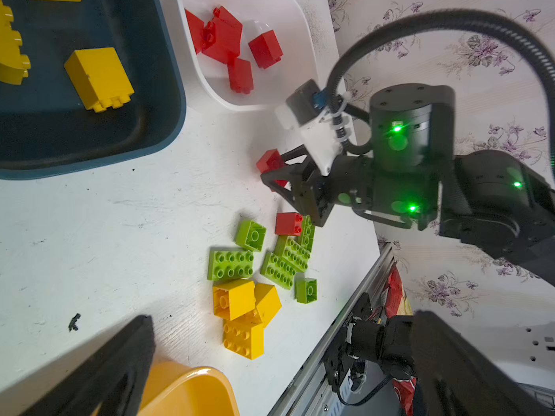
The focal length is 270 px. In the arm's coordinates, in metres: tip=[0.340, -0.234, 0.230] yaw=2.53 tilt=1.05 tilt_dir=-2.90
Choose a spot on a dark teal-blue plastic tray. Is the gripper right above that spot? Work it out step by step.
Dark teal-blue plastic tray: pixel (6, 131)
Going straight down, the gripper lands at: (100, 280)
Offset right in the picture ≈ -0.077 m
Offset up in the picture ≈ 0.105 m
Picture right, in the arm's axes = (cos(yaw), sin(yaw)) = (cos(2.53), sin(2.53)) = (-0.819, 0.574)
Picture up, in the arm's axes = (-sin(yaw), cos(yaw)) = (-0.574, -0.819)
Move = offset right × picture right + offset up × picture up = -0.077 × (-0.819, 0.574) + 0.105 × (-0.574, -0.819) = (0.003, -0.130) m
Target = tip + move = (0.340, -0.234) + (0.003, -0.130) = (0.343, -0.364) m
Distance to move = √(0.003² + (-0.130)²) = 0.130 m
Lined up (within 0.02 m)? 0.130 ≥ 0.02, so no
